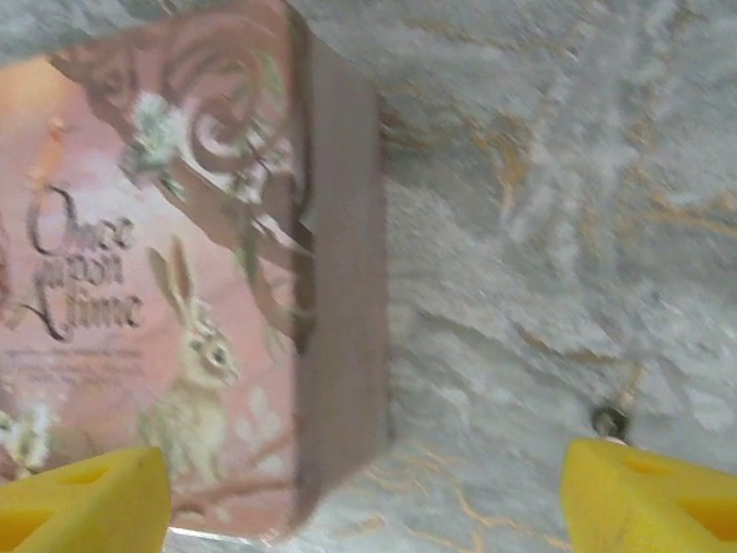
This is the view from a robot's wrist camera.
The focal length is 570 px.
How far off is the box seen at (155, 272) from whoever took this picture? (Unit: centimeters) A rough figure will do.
20 centimeters
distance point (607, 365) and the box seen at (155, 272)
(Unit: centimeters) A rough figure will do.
17 centimeters
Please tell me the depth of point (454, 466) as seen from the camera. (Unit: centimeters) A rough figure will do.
24 centimeters
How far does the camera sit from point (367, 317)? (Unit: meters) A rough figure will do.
0.23 meters
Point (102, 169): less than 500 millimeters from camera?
yes
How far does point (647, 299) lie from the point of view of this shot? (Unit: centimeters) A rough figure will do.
21 centimeters
